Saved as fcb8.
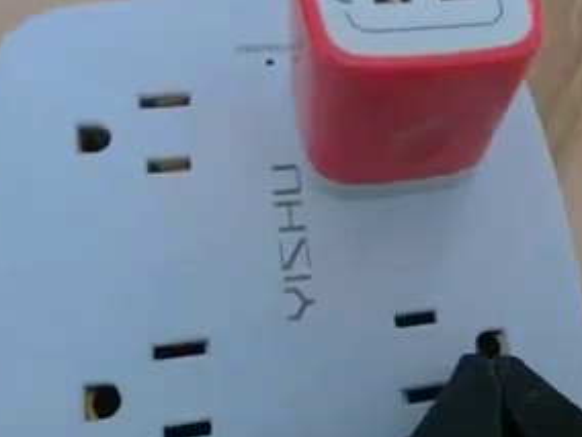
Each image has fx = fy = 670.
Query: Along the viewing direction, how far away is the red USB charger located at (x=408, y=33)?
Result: Its depth is about 0.088 m.
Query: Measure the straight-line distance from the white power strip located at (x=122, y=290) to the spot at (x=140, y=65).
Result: I'd say 0.042 m.
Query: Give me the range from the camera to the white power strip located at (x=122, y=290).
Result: I'd say 0.115 m.
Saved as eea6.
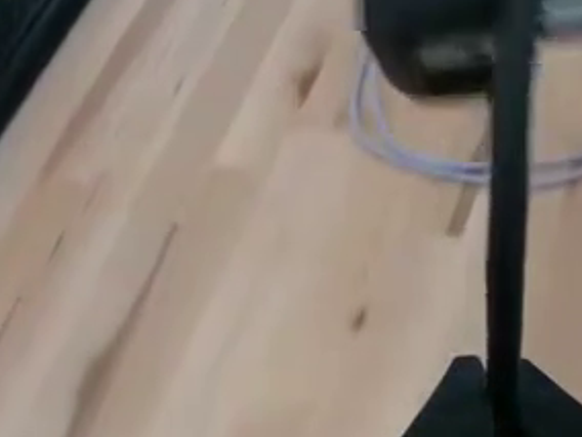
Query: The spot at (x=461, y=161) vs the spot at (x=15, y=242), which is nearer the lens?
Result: That would be the spot at (x=461, y=161).
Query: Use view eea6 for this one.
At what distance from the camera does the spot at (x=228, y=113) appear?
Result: 0.488 m, roughly.
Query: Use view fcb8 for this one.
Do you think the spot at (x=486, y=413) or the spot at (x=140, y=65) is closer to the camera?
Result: the spot at (x=486, y=413)
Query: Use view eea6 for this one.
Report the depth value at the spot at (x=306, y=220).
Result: Roughly 0.421 m from the viewpoint.
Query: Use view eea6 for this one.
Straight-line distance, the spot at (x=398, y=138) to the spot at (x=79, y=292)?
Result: Just about 0.222 m.
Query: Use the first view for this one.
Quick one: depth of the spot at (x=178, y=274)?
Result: Roughly 0.115 m.
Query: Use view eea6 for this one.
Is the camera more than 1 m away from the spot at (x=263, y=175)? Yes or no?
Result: no
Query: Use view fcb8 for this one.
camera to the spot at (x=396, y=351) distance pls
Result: 0.109 m from the camera.
